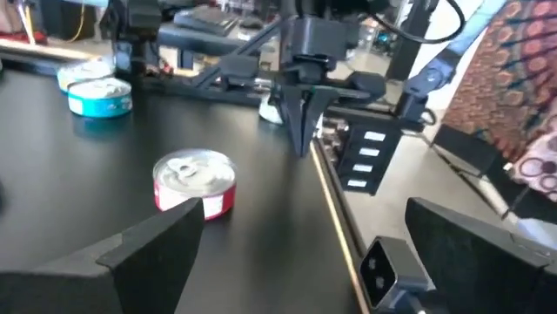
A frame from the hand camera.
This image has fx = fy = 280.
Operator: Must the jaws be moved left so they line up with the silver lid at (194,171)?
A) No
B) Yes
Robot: B) Yes
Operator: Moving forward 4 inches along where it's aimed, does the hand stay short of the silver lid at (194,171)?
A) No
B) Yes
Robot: B) Yes
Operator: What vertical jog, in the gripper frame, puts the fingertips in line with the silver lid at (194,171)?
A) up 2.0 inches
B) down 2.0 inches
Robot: B) down 2.0 inches
